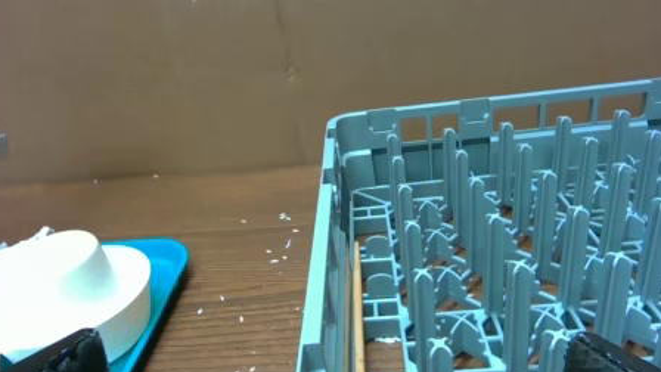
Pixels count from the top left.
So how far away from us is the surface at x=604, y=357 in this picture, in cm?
8.2

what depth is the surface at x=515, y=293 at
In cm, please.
25.8

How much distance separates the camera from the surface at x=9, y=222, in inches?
24.0

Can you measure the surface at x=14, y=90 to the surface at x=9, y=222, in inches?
7.4

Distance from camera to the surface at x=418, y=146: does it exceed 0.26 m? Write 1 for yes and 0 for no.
1

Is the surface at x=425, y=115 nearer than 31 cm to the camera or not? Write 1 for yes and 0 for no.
0

